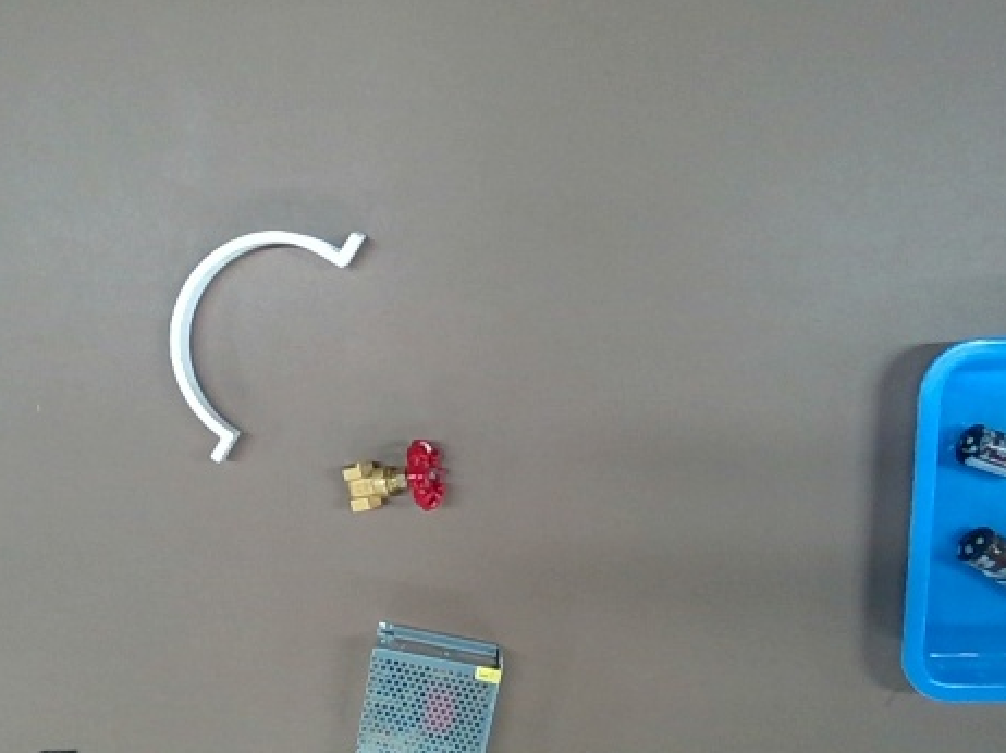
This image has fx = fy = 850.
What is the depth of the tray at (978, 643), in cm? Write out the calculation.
Physical span ≈ 26.3 cm
Edges: (987, 340), (987, 701)
Span in the image = 701 − 340 = 361 px
Depth = focal length × physical span / span in the image = 850 × 26.3 / 361 = 61.9 cm
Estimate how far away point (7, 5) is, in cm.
61.4
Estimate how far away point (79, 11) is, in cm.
61.1
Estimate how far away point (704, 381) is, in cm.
62.0
